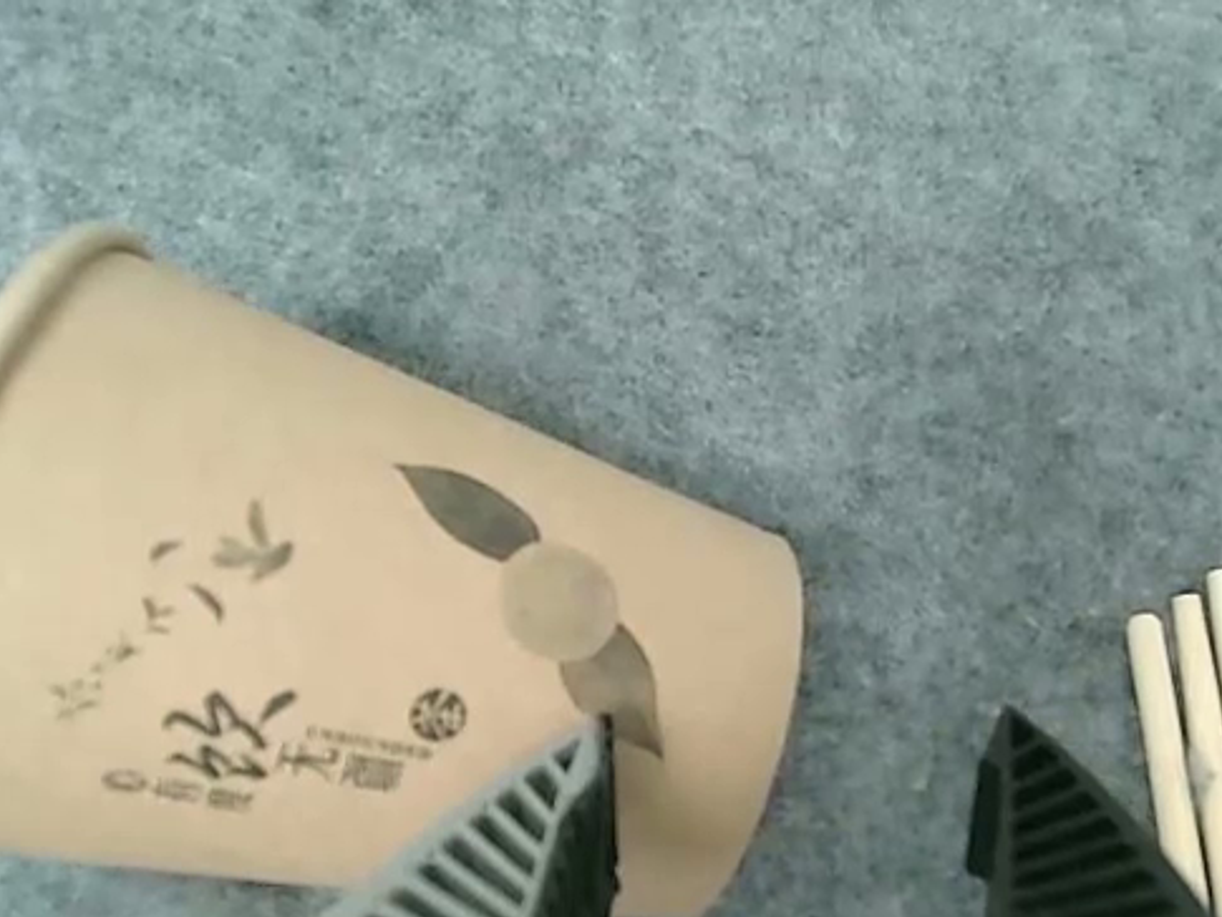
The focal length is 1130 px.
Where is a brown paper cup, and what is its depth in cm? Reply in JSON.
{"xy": [273, 593], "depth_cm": 12.1}
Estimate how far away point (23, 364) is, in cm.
11.3
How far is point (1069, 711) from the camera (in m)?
0.194
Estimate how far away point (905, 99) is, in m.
0.215
